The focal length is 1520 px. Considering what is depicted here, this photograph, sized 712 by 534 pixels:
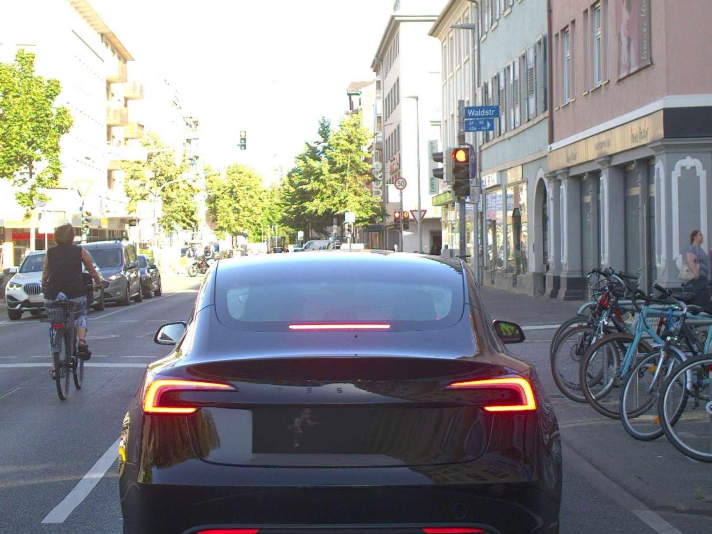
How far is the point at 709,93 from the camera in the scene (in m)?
27.2

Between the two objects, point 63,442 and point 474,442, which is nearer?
point 474,442

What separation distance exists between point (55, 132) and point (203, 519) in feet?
156

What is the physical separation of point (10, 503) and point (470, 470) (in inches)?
164

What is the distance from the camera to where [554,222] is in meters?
43.0

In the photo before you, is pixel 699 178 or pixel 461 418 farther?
pixel 699 178

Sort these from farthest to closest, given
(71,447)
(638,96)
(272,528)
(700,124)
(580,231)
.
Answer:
(580,231), (638,96), (700,124), (71,447), (272,528)

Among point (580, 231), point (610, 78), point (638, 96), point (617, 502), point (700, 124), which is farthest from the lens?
point (580, 231)

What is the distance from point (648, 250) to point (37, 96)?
2024 cm

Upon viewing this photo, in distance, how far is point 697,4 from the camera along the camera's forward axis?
2719 centimetres

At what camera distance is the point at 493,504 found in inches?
223

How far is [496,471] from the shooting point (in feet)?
18.8

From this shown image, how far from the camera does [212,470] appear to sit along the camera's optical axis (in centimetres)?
565

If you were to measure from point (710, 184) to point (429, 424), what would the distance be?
22.2m

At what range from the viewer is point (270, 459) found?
224 inches

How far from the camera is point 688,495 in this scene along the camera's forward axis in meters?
8.99

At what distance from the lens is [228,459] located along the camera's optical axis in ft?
19.0

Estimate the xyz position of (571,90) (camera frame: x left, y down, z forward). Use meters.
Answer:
(-5.50, -4.47, 38.97)

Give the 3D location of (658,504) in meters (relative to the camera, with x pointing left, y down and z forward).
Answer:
(-1.74, 1.36, 8.78)

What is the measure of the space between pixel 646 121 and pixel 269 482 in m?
25.3

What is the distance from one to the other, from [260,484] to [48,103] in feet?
162

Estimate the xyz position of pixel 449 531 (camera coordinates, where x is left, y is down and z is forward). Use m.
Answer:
(-0.35, 0.98, 5.68)

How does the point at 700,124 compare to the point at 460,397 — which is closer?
the point at 460,397
